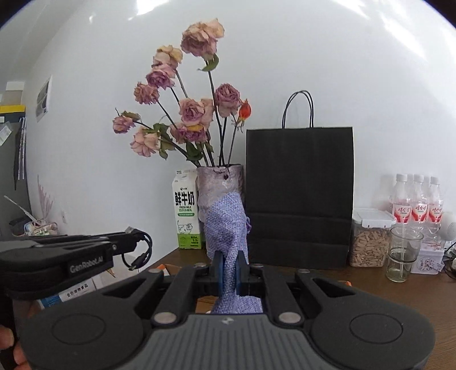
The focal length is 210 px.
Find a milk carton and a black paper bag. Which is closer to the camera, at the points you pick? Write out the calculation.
Milk carton: at (184, 184), depth ≈ 59.4 cm
Black paper bag: at (298, 171), depth ≈ 45.6 cm
Depths: 45.6 < 59.4
Answer: black paper bag
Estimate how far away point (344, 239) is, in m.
0.427
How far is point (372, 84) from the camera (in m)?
0.408
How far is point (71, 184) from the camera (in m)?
1.056
